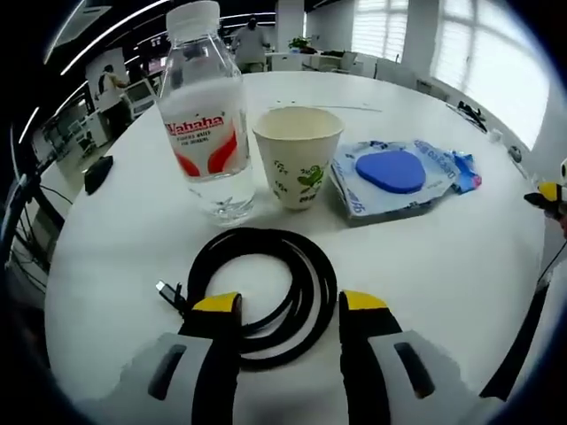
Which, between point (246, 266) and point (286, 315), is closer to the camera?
point (286, 315)

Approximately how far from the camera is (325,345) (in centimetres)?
10.5

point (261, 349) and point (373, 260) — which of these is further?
point (373, 260)

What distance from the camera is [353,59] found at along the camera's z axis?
208.0cm

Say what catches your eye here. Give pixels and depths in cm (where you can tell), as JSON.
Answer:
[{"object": "clear water bottle", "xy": [205, 115]}, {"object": "paper cup", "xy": [298, 157], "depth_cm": 12.5}, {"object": "big white round worktop", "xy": [461, 257]}, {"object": "blue-and-white plastic pack", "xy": [361, 197], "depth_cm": 18.5}, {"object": "coiled black cable", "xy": [263, 292]}]

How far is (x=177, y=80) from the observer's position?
6.7 cm

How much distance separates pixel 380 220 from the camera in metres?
0.175

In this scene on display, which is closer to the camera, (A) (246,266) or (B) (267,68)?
(A) (246,266)

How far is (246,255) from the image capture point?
0.150 metres

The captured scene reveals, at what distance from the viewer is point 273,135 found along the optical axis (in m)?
0.154

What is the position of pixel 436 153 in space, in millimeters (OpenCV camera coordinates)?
(230, -91, 218)

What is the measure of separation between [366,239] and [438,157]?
20.2cm

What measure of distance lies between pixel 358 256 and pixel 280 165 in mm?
100

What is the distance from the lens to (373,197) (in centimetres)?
18.5

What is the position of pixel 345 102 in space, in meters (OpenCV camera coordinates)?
(0.142, -0.281, 0.408)

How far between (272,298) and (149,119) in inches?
23.55

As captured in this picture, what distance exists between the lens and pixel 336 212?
0.181 m

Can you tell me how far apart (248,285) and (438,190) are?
0.800 feet
